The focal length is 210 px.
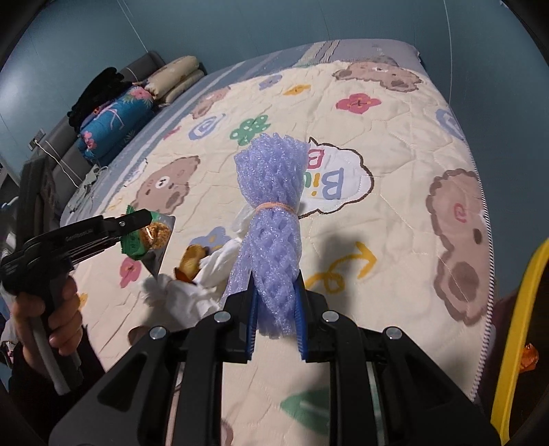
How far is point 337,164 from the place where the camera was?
0.876ft

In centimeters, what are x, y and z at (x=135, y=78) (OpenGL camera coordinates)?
(-141.8, 146.7, -139.6)

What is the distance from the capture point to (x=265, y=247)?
0.11 m

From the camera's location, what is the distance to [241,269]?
0.376ft

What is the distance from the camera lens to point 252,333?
71 millimetres

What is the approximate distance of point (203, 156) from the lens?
429mm

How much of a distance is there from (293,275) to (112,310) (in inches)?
14.28

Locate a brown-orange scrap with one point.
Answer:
(190, 262)

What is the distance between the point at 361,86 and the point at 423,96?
0.14 meters

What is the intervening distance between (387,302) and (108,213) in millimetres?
683

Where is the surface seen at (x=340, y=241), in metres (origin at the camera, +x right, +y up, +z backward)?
(0.067, -0.020, -0.210)

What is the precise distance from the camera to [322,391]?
0.13m

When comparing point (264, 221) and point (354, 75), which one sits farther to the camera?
point (354, 75)

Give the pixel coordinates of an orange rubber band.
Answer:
(275, 205)

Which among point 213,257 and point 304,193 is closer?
point 213,257

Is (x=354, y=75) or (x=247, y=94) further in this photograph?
(x=247, y=94)

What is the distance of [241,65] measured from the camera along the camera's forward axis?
4.082 ft

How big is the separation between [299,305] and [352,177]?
20.1cm

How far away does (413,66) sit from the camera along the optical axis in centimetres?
48.1
